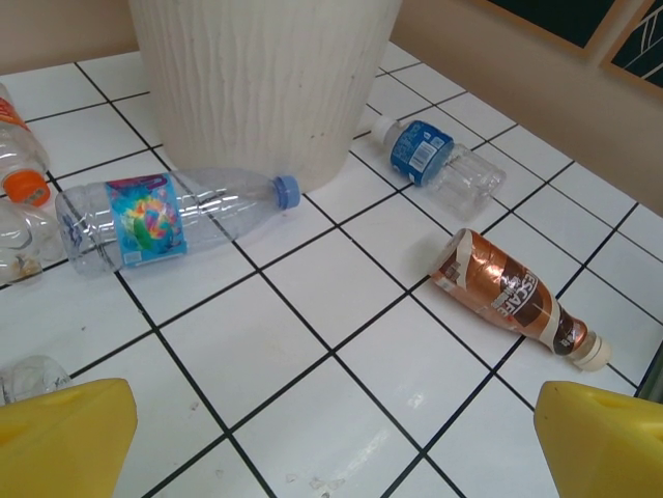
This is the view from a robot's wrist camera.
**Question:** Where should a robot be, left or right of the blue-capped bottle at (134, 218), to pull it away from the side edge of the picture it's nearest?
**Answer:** right

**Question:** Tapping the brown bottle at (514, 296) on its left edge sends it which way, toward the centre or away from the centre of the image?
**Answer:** away from the centre

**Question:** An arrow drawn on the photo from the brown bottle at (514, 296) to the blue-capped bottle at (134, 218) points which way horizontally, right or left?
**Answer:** left

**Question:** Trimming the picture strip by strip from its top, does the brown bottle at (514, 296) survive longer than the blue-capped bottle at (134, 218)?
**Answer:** yes

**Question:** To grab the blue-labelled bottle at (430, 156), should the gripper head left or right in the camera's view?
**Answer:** right

